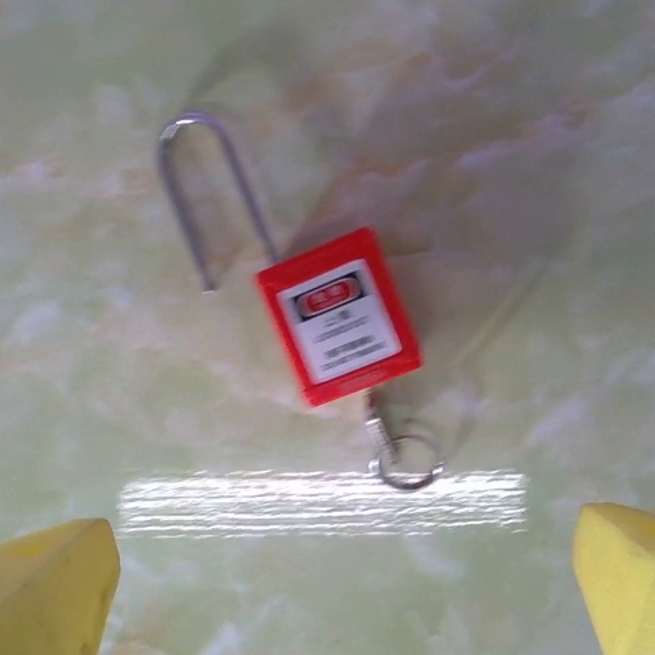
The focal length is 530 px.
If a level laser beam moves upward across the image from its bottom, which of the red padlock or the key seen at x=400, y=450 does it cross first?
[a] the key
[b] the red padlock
a
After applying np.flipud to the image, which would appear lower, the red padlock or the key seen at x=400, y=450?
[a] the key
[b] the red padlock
b
